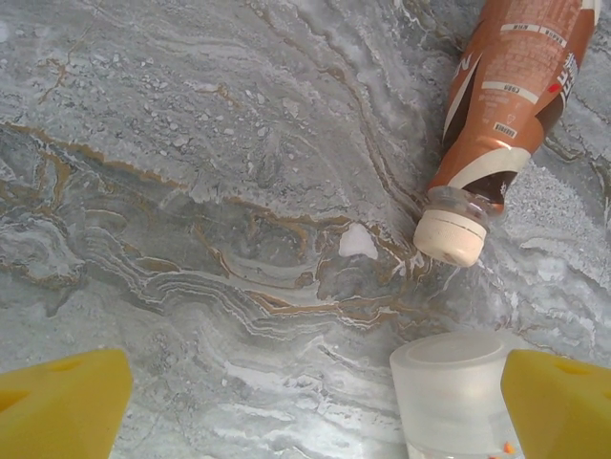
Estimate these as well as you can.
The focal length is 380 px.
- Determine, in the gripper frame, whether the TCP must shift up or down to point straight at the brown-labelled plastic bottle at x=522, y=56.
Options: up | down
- up
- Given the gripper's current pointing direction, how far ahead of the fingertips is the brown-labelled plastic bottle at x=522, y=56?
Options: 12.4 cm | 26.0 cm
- 12.4 cm
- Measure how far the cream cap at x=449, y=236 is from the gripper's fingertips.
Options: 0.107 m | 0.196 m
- 0.107 m
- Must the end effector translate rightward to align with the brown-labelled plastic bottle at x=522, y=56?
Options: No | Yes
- Yes
